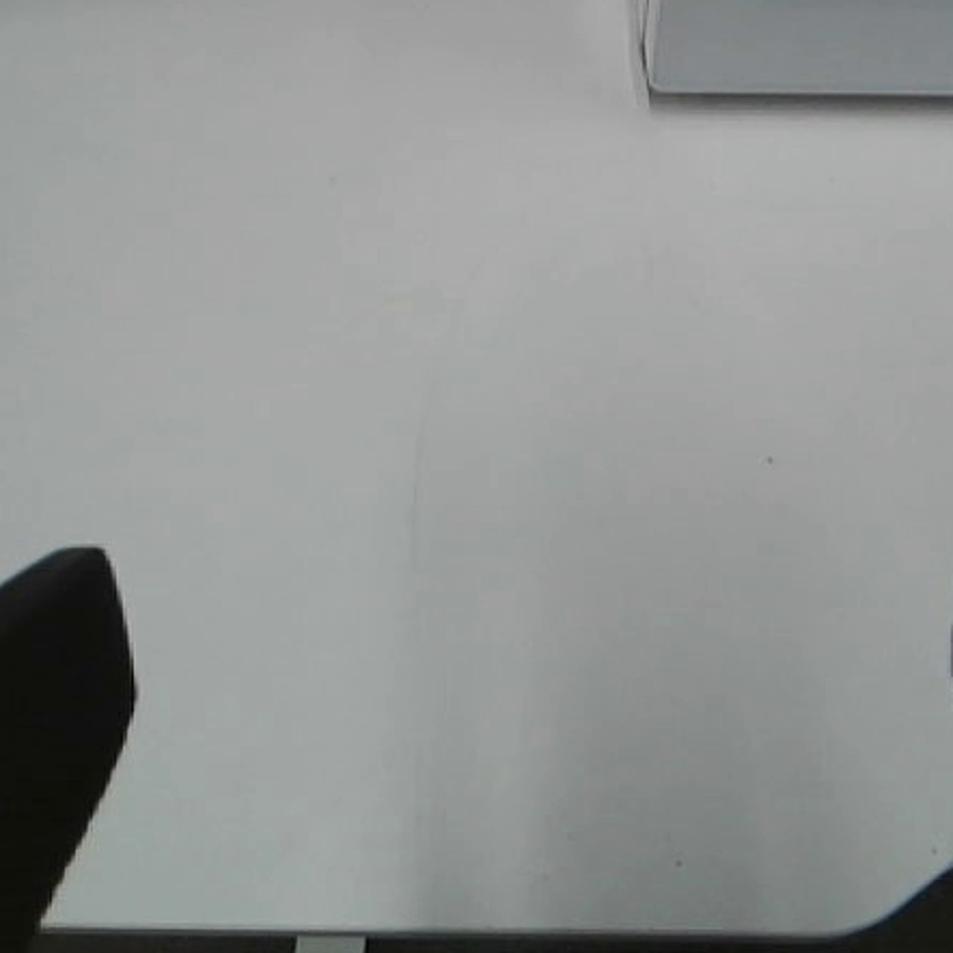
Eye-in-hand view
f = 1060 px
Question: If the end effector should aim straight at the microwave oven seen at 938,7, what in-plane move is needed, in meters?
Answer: The in-plane displacement between the gripper axis and the microwave oven seen at 938,7 amounts to 0.175 meters to the right and 0.062 meters up.

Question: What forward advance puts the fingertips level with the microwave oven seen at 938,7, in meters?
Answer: Along the tool axis, the microwave oven seen at 938,7 sits beyond the tool tip by 0.385 meters.

